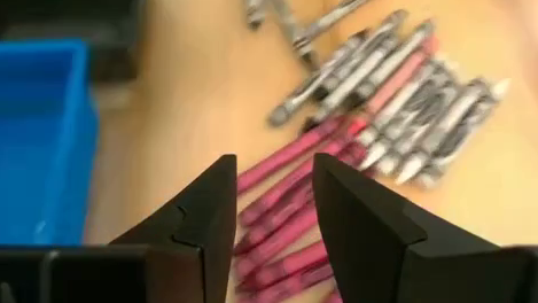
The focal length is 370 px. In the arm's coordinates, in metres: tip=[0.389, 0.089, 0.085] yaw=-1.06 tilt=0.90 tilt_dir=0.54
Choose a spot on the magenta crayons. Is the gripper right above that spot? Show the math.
Magenta crayons: at (294, 227)
Going straight down, the gripper lands at: (270, 230)
Error right in the image ≈ 0.012 m
Error up in the image ≈ 0.001 m
Image right, in the arm's axes = (cos(yaw), sin(yaw)) = (cos(-1.06), sin(-1.06)) = (0.489, -0.872)
Image up, in the arm's axes = (-sin(yaw), cos(yaw)) = (0.872, 0.489)
Move = error right × image right + error up × image up = 0.012 × (0.489, -0.872) + 0.001 × (0.872, 0.489) = (0.007, -0.010) m
Target = tip + move = (0.389, 0.089) + (0.007, -0.010) = (0.396, 0.079) m
Length of the move = √(0.007² + (-0.010)²) = 0.012 m
Lined up (within 0.02 m)? 0.012 < 0.02, so yes
